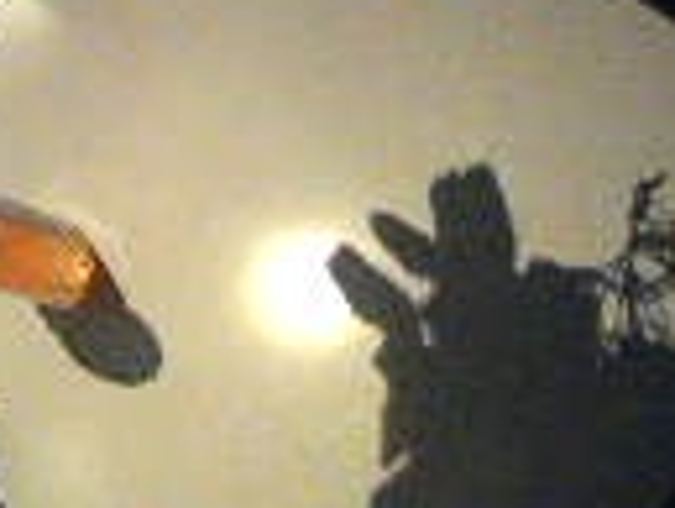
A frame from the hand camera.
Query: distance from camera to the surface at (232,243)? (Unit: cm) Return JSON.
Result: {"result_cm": 16.6}
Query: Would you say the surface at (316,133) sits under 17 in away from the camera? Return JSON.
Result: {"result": true}
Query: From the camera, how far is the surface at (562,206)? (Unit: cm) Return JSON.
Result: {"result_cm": 14.3}
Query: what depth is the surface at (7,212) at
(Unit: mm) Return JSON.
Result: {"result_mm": 131}
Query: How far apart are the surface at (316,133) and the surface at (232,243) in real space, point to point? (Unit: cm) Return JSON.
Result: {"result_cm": 6.2}
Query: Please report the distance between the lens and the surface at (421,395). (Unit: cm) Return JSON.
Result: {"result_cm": 13.4}
